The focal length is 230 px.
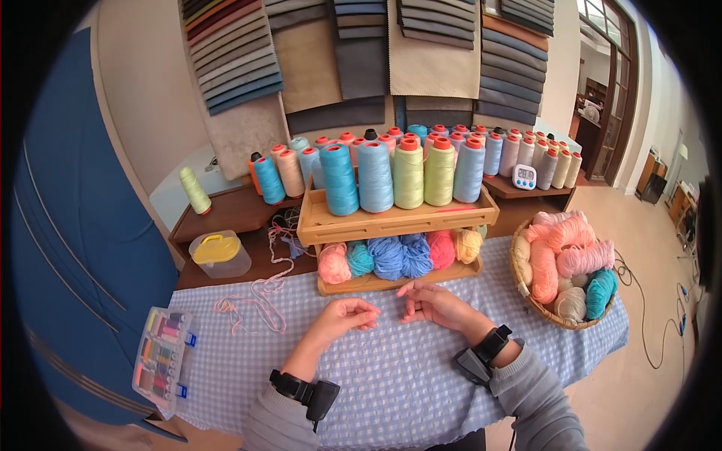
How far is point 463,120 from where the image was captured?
510 mm

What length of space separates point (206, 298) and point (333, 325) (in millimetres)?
342

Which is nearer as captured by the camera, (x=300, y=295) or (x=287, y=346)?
(x=287, y=346)

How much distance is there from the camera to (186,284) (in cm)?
47.3

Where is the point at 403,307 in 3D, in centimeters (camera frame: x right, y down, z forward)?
(7.4, 13.5, 40.4)

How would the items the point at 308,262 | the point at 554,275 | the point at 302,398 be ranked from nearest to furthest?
the point at 302,398 → the point at 554,275 → the point at 308,262

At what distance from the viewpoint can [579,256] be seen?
0.290m

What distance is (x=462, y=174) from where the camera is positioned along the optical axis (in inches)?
13.46

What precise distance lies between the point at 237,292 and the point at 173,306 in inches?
8.65

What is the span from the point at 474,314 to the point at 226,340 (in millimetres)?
463

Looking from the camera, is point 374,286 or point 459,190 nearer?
point 459,190

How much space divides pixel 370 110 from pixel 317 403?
0.593m

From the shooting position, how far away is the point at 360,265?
411 millimetres

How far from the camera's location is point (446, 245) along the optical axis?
39.9 centimetres

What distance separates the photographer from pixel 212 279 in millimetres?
475

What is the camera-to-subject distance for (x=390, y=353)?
0.347 meters

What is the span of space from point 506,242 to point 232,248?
0.626 meters

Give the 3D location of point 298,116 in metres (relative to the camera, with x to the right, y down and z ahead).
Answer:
(-0.153, -0.280, 0.489)

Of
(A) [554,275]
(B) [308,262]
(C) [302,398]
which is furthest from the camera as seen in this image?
(B) [308,262]

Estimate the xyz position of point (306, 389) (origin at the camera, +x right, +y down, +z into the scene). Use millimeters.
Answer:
(-82, 230, 278)

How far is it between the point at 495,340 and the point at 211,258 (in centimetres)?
57.0

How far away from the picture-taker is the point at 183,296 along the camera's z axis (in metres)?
0.442

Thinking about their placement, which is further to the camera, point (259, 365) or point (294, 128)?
point (294, 128)
